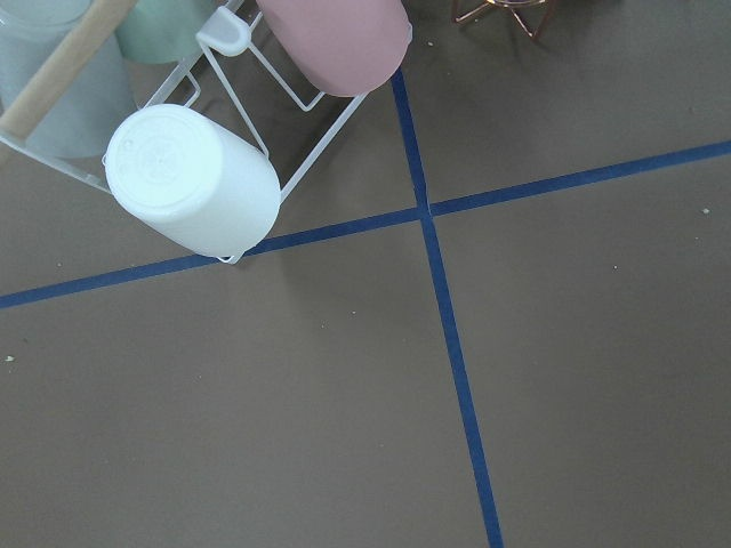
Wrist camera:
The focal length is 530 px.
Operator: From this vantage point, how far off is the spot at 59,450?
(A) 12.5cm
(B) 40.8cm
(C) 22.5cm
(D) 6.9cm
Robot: B
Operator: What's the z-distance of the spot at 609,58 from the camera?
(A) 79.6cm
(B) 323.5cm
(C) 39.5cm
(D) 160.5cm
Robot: C
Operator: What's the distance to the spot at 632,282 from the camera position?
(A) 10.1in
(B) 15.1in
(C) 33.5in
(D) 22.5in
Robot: B
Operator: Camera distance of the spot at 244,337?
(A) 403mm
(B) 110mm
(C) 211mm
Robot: A
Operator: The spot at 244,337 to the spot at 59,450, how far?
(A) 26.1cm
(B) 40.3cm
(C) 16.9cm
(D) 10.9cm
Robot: C
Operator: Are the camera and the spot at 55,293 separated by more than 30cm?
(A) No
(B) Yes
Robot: B
